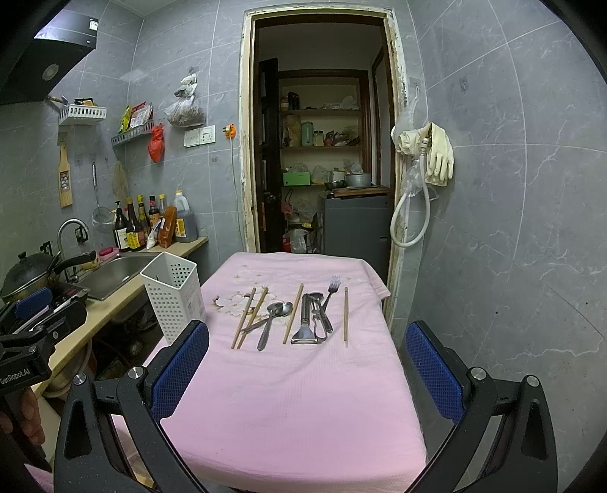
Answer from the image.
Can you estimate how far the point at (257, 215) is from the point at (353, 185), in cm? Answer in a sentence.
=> The 3D distance between the point at (353, 185) and the point at (257, 215) comes to 82.8 centimetres.
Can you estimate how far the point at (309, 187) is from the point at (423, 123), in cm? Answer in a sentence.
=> The 3D distance between the point at (423, 123) and the point at (309, 187) comes to 149.6 centimetres.
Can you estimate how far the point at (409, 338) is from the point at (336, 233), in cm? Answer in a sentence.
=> The 3D distance between the point at (336, 233) and the point at (409, 338) comes to 133.8 centimetres.
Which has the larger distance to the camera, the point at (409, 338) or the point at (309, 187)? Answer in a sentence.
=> Given the point at (409, 338) and the point at (309, 187), the farther one from the lens is the point at (309, 187).
